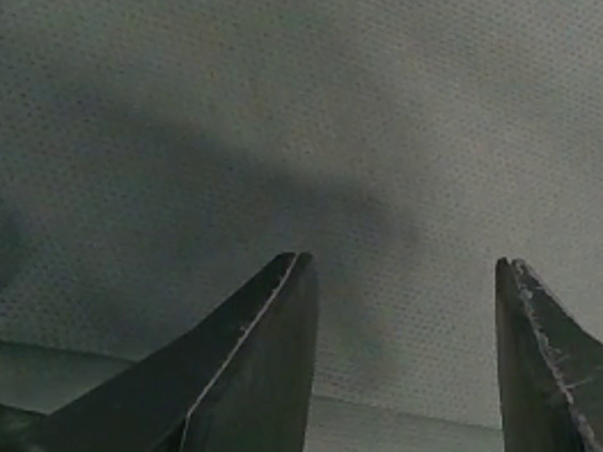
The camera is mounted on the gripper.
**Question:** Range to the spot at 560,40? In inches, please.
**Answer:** 6.6 inches or so.

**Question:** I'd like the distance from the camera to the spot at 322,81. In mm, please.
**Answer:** Around 159 millimeters.

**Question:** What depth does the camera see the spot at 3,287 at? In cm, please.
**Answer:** It's about 15.7 centimeters away.

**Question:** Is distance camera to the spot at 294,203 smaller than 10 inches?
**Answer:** yes

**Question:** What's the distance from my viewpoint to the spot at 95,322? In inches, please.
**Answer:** 6.4 inches from the camera.

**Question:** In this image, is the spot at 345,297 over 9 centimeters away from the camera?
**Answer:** yes

